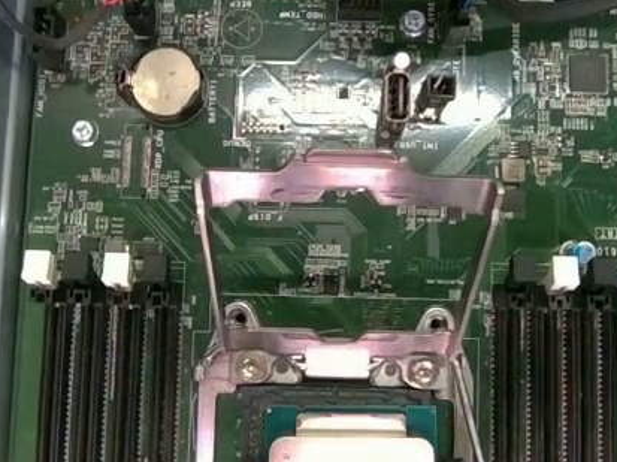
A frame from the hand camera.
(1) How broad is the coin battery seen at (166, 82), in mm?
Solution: Roughly 23 mm.
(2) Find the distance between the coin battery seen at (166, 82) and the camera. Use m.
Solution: Its depth is about 0.17 m.
